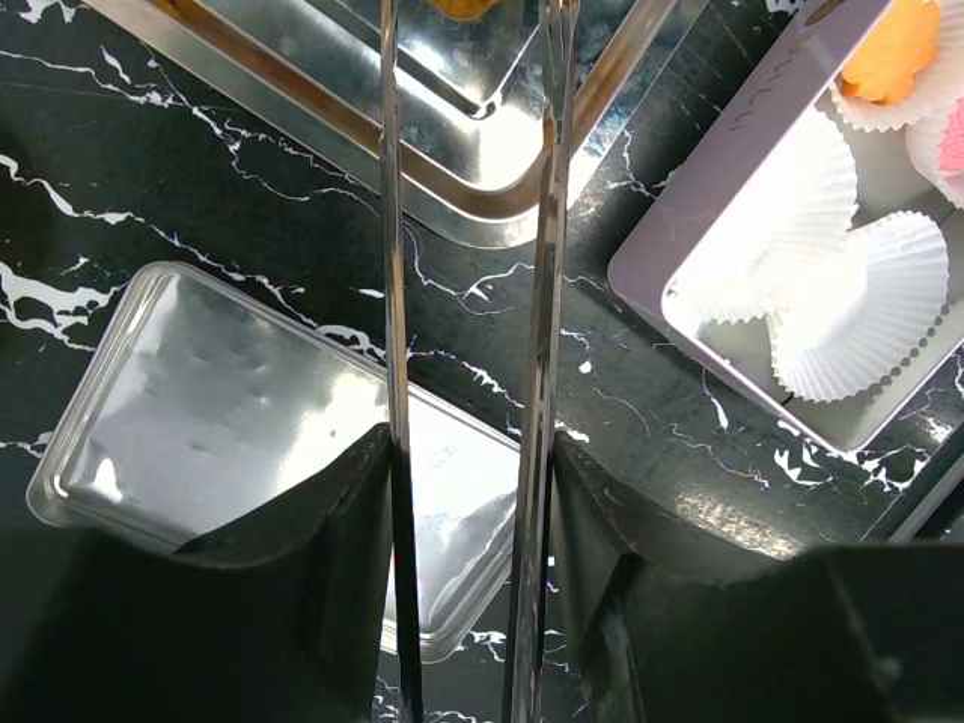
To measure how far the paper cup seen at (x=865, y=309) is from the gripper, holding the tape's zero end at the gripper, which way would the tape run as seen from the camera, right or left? right
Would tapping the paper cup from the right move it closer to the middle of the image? yes
